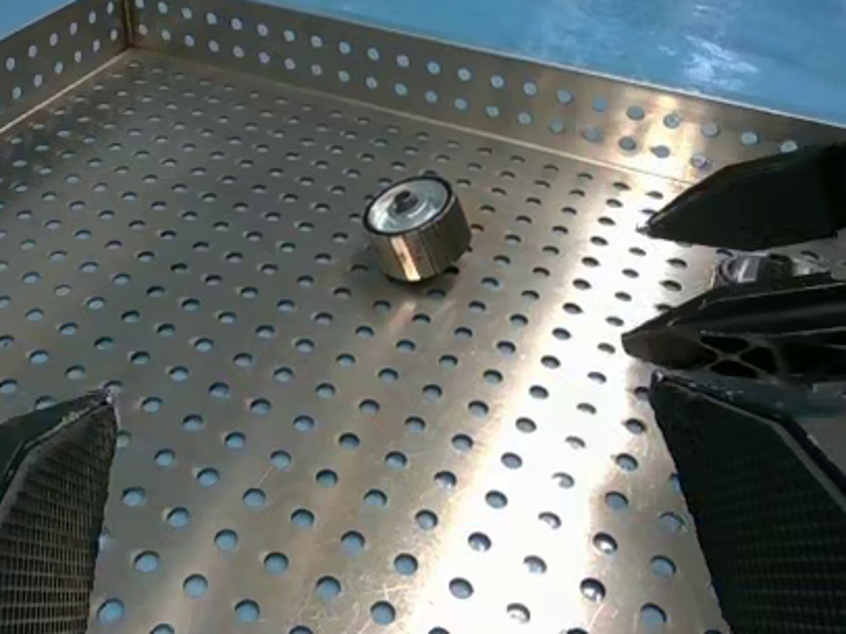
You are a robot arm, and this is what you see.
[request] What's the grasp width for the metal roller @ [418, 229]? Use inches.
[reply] approximately 1.3in
